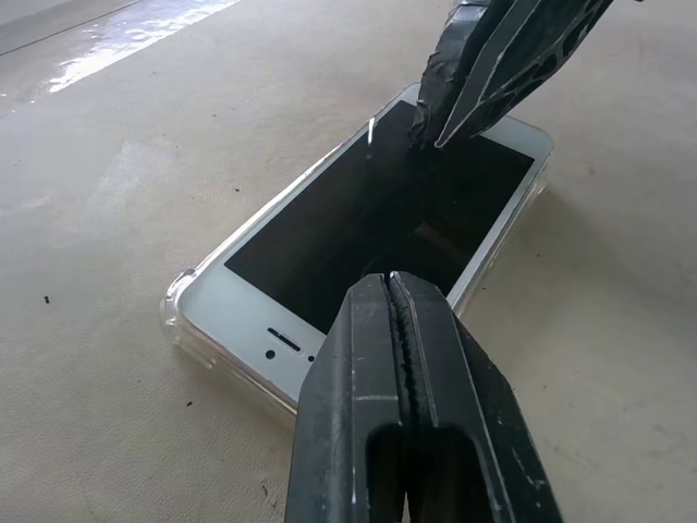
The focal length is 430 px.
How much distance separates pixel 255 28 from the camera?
0.201 meters

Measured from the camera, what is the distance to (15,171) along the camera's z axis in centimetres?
13.6

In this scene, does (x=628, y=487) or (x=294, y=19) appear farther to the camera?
(x=294, y=19)

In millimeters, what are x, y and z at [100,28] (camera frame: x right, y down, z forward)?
(-114, -108, 193)

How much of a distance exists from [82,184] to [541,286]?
14.5 cm

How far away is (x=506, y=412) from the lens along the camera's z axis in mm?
58

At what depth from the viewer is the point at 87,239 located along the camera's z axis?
123 mm

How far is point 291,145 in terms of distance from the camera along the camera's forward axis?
0.498ft

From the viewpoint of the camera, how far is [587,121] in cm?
17.5

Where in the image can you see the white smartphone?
[359,223]

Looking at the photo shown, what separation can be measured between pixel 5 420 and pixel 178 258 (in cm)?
5.3

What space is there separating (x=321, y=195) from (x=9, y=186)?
9.8 cm

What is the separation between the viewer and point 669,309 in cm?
12.3

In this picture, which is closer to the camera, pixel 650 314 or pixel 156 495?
pixel 156 495

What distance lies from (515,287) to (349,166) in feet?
0.207

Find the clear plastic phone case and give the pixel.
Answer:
[176,315]

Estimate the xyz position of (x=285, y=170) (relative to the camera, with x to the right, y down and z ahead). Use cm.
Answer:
(-2.1, -3.1, 14.3)

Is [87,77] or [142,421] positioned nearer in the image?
[142,421]

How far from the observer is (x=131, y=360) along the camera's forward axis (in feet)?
0.341
